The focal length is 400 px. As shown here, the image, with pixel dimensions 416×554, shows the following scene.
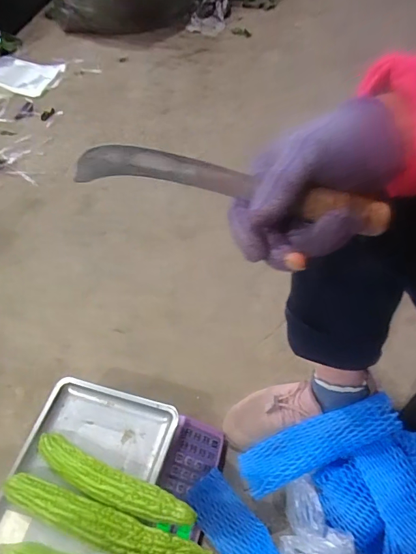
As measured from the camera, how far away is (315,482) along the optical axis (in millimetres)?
554

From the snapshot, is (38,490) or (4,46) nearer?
(38,490)

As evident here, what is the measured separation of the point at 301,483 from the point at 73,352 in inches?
18.83

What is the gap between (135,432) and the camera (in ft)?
1.911

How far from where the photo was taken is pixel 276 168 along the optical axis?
245 mm

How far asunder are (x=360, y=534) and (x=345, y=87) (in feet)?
4.829

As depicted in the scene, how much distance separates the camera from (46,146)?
1139mm

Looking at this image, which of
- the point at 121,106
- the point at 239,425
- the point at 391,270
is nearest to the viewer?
the point at 391,270

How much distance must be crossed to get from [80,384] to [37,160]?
70.1cm

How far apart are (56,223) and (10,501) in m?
0.615

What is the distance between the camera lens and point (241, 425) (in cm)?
62.9

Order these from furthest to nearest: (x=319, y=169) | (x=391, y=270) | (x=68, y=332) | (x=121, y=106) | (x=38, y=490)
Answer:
(x=121, y=106)
(x=68, y=332)
(x=38, y=490)
(x=391, y=270)
(x=319, y=169)

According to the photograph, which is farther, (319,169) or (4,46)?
(4,46)

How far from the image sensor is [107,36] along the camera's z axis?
4.573ft

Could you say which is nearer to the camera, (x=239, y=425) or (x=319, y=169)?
(x=319, y=169)

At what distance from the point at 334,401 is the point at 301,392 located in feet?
0.182

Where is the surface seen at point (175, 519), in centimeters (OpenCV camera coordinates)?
(-3.9, 29.3, 47.3)

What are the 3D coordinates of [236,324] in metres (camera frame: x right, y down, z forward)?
(0.056, 0.094, 0.774)

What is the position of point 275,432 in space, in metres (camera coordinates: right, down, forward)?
(0.105, 0.241, 0.604)

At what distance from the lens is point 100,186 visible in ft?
3.344

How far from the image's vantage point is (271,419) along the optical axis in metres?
0.608

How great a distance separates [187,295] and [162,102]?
2.662 ft

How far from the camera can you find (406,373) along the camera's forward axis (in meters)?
0.694
